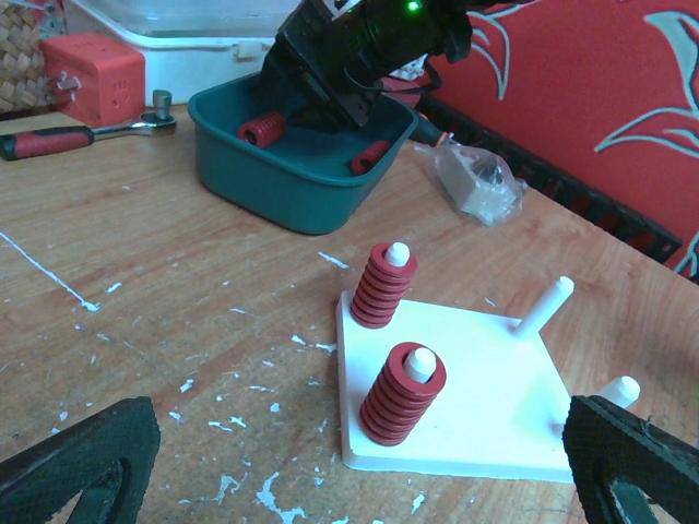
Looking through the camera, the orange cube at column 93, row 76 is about 14.0 in away.
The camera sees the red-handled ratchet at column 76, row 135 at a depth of 13.6 in.
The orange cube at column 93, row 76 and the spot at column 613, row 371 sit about 19.7 in from each other.
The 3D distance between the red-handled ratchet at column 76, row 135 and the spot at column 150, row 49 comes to 4.5 in.
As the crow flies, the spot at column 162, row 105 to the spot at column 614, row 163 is 23.3 in.
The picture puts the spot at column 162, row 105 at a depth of 15.6 in.
